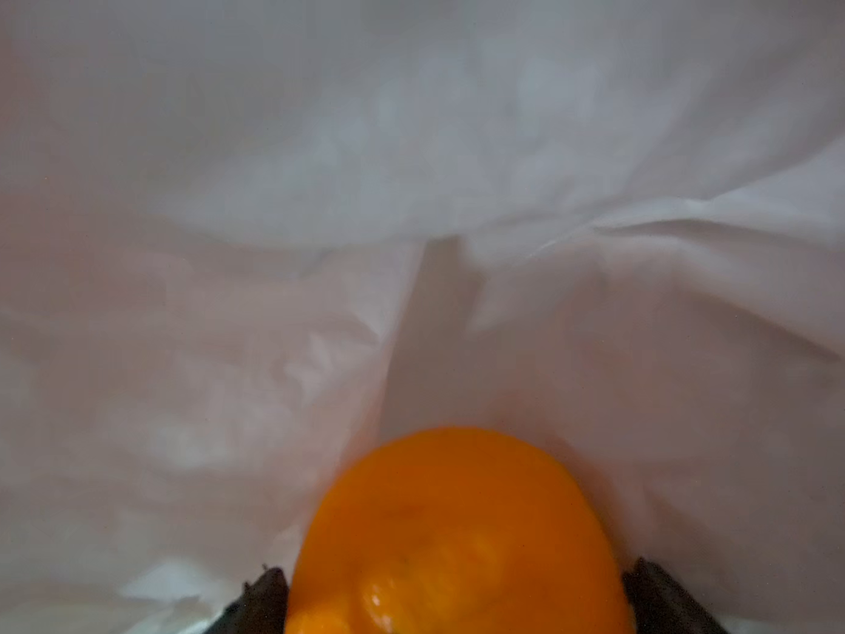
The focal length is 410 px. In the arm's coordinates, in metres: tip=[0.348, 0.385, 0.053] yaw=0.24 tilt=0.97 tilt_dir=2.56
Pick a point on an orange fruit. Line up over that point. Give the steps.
Orange fruit: pixel (462, 568)
Spot straight below the gripper: (459, 585)
Error right in the picture ≈ 0.014 m
Error up in the picture ≈ 0.009 m
Picture right, in the arm's axes = (cos(yaw), sin(yaw)) = (cos(0.24), sin(0.24)) = (0.971, 0.238)
Picture up, in the arm's axes = (-sin(yaw), cos(yaw)) = (-0.238, 0.971)
Move = error right · picture right + error up · picture up = 0.014 · (0.971, 0.238) + 0.009 · (-0.238, 0.971) = (0.011, 0.012) m
Target = tip + move = (0.348, 0.385) + (0.011, 0.012) = (0.359, 0.397) m
Length of the move = √(0.011² + 0.012²) = 0.016 m
Lined up to begin with (within 0.02 m)? 0.016 < 0.02, so yes
